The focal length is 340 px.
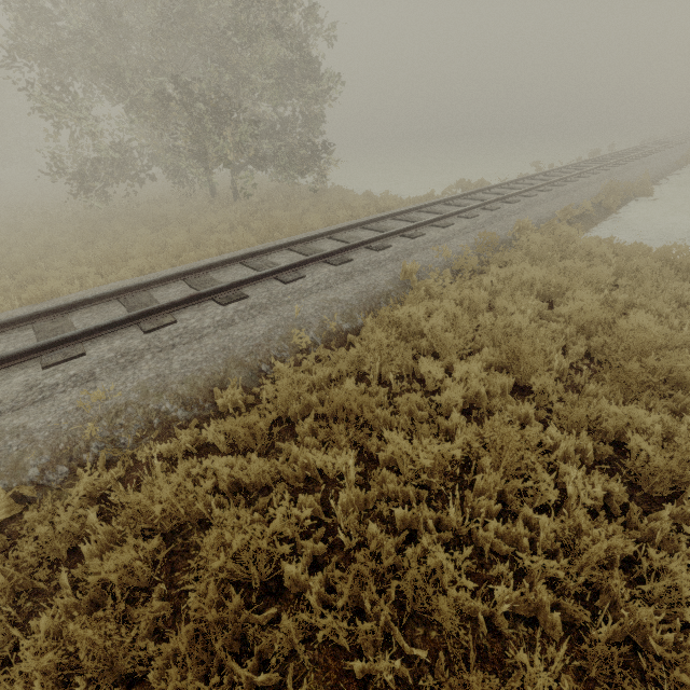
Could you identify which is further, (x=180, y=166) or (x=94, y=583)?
(x=180, y=166)

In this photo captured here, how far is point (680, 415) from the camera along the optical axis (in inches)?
174

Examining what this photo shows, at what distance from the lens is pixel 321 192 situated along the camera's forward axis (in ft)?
61.1

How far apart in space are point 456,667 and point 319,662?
1.03 meters

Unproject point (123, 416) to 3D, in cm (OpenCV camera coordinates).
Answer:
(-285, 92, 445)

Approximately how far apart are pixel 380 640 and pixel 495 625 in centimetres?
94

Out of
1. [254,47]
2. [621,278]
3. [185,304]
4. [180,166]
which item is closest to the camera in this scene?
[185,304]

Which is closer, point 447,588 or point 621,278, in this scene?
point 447,588

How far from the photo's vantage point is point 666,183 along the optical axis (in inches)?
725

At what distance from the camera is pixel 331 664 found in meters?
2.61

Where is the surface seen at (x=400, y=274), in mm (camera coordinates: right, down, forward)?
(1202, -1529, 7469)

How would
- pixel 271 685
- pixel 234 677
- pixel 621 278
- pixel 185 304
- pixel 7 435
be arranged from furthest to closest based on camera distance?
pixel 621 278, pixel 185 304, pixel 7 435, pixel 271 685, pixel 234 677

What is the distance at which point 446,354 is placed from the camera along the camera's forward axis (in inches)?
220

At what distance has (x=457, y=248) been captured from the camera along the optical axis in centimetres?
912

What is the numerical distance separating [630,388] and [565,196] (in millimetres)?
12252

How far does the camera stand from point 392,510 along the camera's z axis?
3.62 meters

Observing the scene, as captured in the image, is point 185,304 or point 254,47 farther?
point 254,47

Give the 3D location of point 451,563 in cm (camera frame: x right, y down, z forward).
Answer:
(88, 182, 288)

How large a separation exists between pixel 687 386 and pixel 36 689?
6.94 m

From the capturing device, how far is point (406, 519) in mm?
3393

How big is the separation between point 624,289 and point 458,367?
4.88 metres

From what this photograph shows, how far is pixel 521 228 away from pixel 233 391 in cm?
952
